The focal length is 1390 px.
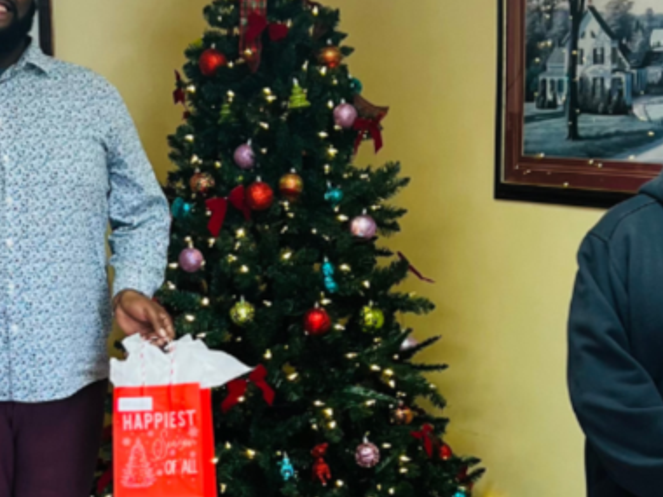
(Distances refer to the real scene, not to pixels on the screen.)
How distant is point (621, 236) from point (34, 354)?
1.21 meters

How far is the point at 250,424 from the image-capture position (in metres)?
3.34

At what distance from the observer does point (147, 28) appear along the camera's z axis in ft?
13.3

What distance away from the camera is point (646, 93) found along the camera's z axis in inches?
130

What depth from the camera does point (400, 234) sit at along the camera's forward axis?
4047 mm

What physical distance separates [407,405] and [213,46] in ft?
3.31

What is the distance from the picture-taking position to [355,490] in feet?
11.2

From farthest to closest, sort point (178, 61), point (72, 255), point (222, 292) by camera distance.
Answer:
point (178, 61) → point (222, 292) → point (72, 255)

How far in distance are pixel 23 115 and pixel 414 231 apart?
1543 millimetres

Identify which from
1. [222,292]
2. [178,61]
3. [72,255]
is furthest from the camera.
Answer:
[178,61]

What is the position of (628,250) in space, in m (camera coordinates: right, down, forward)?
(0.43, 0.00, 2.02)

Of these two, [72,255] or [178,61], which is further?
[178,61]

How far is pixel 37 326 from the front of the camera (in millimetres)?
2687

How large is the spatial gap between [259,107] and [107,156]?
58 cm

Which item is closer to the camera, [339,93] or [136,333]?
[136,333]

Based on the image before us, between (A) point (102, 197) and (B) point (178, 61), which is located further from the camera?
(B) point (178, 61)

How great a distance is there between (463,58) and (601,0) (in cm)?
51

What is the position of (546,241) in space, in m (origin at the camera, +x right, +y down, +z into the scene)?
(0.55, -0.02, 3.59)

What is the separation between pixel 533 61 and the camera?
3.58 m

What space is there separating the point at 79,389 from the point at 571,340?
113cm

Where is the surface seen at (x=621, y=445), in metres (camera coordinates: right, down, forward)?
(0.41, 0.28, 1.95)

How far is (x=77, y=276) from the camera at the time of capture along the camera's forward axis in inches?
108

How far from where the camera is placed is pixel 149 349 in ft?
9.17
